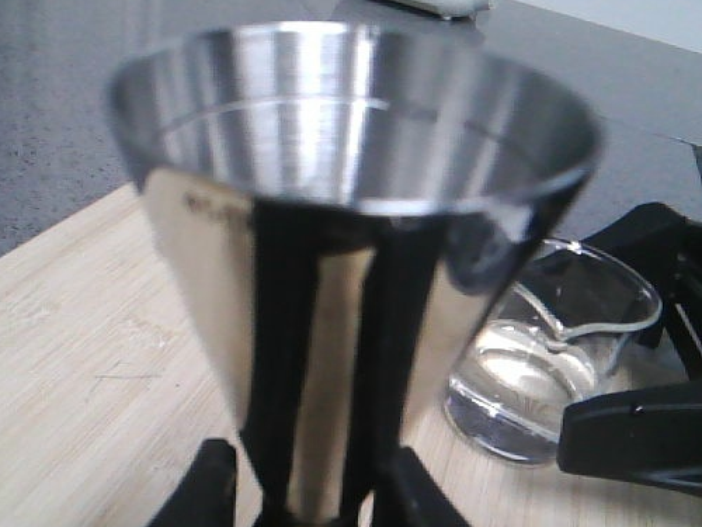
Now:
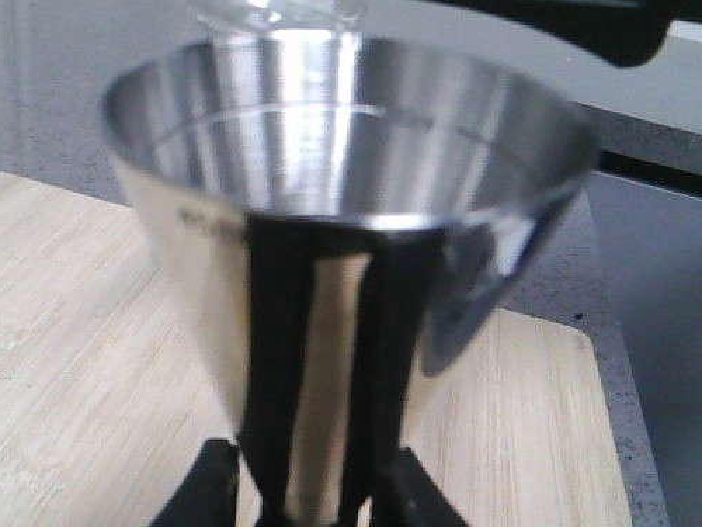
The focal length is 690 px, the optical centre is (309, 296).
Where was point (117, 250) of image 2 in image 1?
hidden
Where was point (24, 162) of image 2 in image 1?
hidden
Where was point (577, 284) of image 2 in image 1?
out of view
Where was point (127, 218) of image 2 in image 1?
hidden
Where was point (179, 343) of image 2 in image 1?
hidden
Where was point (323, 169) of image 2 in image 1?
moved
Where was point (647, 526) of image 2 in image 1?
out of view
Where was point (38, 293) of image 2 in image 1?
hidden
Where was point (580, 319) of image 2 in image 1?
out of view
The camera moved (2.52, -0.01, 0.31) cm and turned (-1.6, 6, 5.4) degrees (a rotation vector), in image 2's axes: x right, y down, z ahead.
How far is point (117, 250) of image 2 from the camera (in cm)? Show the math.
Same point in image 1: hidden, so can't triangulate
Estimated depth ≈ 30.6 cm
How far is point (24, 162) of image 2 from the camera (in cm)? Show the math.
Same point in image 1: hidden, so can't triangulate
Estimated depth ≈ 36.6 cm
